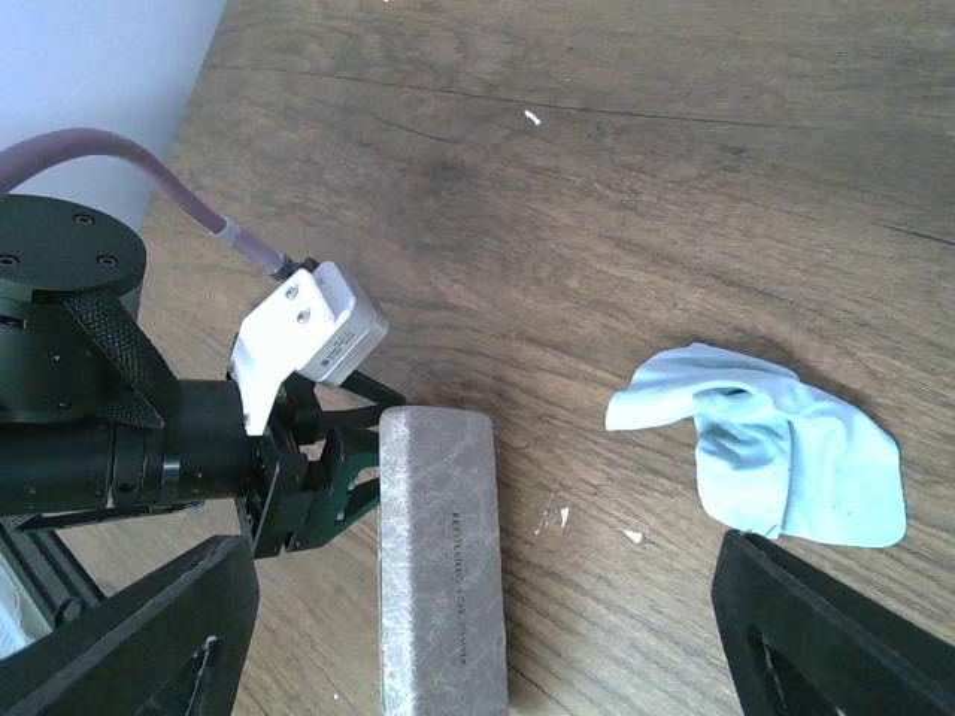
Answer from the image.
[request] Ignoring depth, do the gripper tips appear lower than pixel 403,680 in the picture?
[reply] No.
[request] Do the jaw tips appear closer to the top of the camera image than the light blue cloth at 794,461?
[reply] No.
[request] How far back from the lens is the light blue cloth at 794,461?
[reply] 24.4 cm.
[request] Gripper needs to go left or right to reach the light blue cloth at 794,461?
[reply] Right.
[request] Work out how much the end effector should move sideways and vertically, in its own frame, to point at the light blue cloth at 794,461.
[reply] Right: 13.2 cm and down: 7.1 cm.
